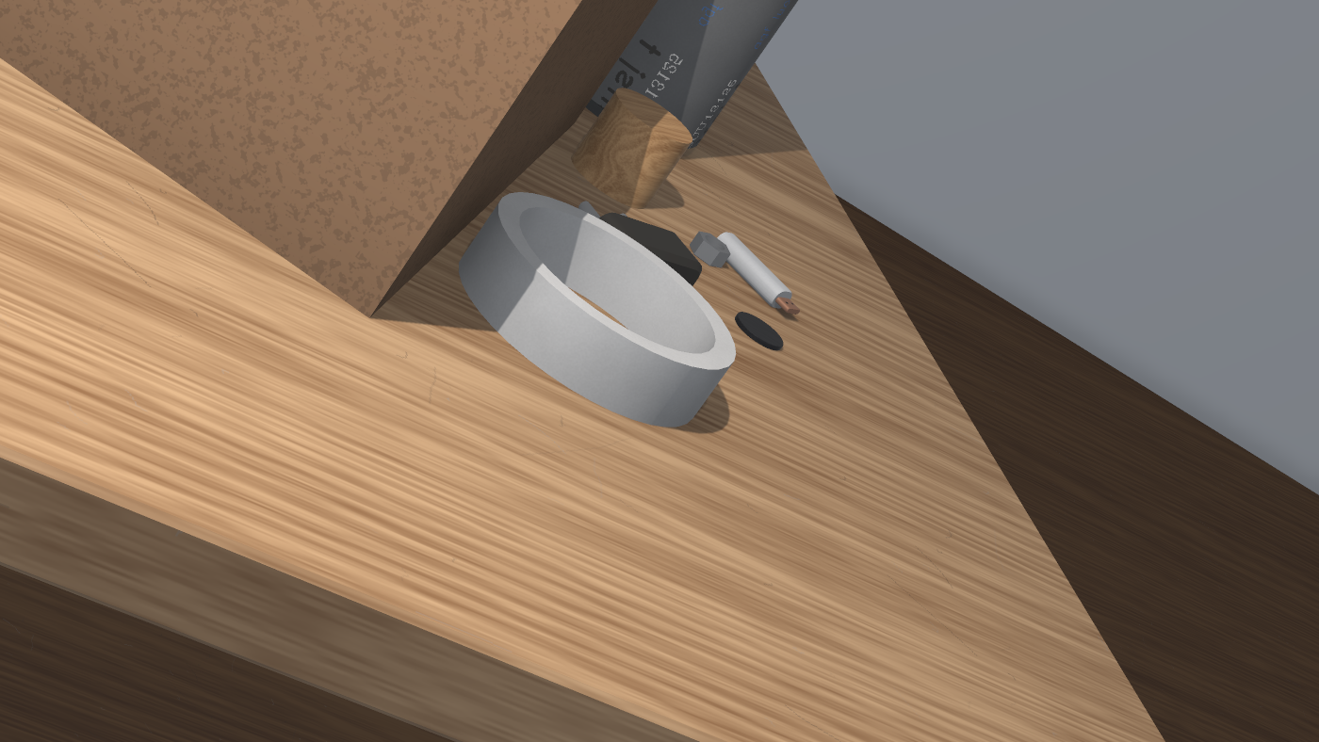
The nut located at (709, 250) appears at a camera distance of 1141 millimeters.
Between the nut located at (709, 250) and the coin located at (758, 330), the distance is 49 millimeters.
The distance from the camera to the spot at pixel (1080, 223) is 4169 millimeters.
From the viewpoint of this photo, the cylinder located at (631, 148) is 1134 millimeters away.
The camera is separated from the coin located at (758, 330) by 1107 millimeters.
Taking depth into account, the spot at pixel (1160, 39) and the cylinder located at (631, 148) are 3031 millimeters apart.
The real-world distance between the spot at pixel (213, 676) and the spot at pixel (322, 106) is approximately 1284 millimeters.
